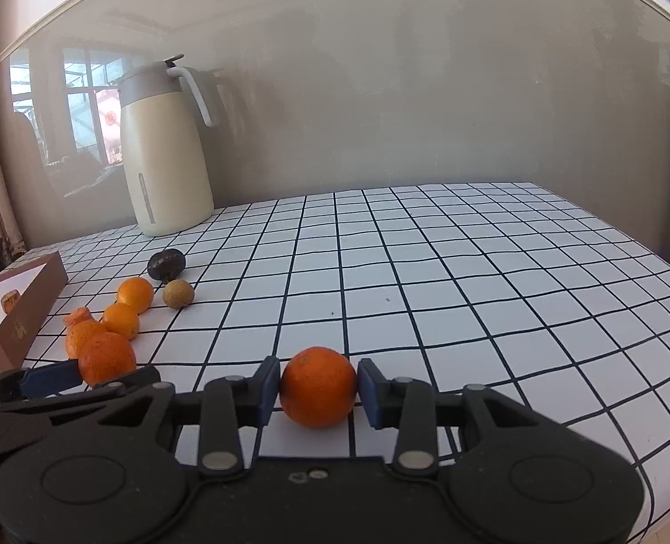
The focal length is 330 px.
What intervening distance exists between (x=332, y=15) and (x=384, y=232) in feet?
1.275

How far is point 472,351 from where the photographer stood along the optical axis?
0.610ft

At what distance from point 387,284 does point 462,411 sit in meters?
0.187

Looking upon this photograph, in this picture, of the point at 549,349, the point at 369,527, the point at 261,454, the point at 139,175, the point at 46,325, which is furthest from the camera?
the point at 139,175

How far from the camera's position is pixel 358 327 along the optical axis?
0.222 meters

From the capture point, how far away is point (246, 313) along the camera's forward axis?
0.824ft

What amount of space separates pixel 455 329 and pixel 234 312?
165 mm

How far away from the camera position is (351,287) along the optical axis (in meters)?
0.269

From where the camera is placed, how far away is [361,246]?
0.339 metres

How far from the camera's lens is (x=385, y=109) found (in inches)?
19.81

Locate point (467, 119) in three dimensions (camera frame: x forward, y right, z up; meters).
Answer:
(0.506, 0.231, 0.266)

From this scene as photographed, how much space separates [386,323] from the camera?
8.71 inches

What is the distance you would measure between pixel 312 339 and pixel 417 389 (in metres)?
0.131

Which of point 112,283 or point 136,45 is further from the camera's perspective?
point 136,45

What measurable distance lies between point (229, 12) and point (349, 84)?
0.250 meters

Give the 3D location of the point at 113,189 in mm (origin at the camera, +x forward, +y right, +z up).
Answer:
(548, -441, 172)

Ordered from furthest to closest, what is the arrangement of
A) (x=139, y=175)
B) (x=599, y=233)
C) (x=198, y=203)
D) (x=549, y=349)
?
(x=198, y=203) > (x=139, y=175) > (x=599, y=233) > (x=549, y=349)

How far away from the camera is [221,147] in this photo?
1.727 ft

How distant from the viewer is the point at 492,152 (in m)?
0.529

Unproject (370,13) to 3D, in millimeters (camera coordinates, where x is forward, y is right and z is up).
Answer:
(427, 63, 429)

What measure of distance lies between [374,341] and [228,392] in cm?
13.5

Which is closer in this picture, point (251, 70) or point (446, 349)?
point (446, 349)

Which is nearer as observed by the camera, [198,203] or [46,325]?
[46,325]
